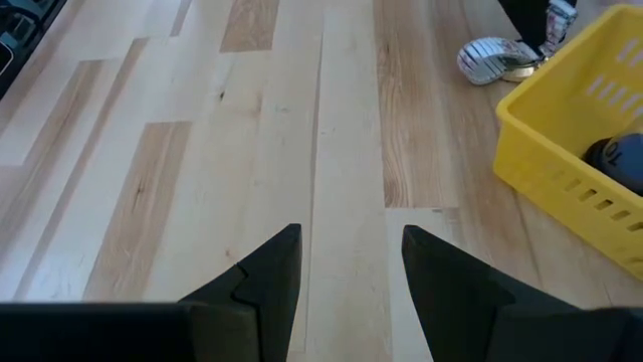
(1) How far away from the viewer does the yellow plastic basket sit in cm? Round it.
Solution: About 21 centimetres
